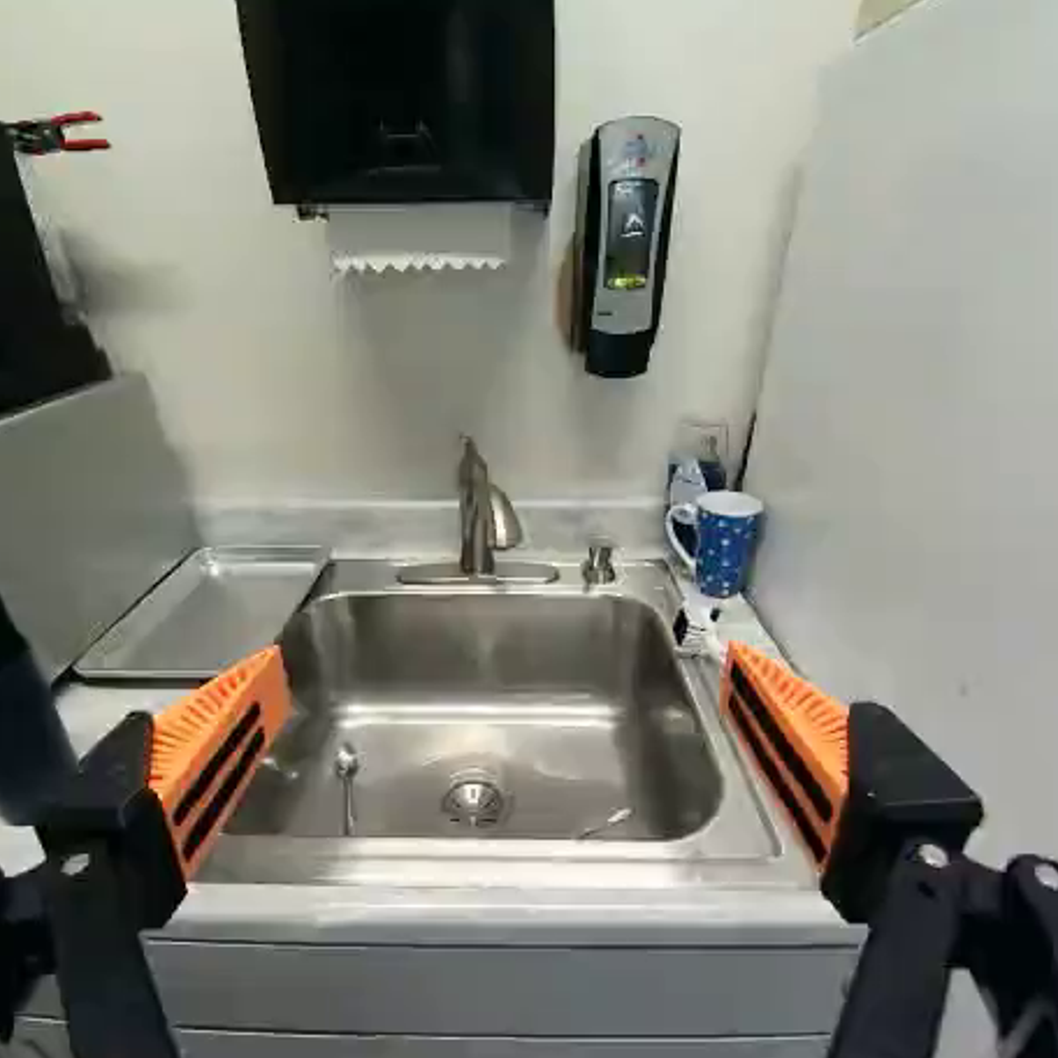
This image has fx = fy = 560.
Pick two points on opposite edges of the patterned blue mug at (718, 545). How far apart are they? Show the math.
Actual size ≈ 12.3 cm
Edge pixels: (671, 545), (752, 545)
Size in pixels = 752 - 671 = 81 px
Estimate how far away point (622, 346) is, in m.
0.74
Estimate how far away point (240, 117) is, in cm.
70.5
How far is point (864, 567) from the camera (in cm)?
55.6
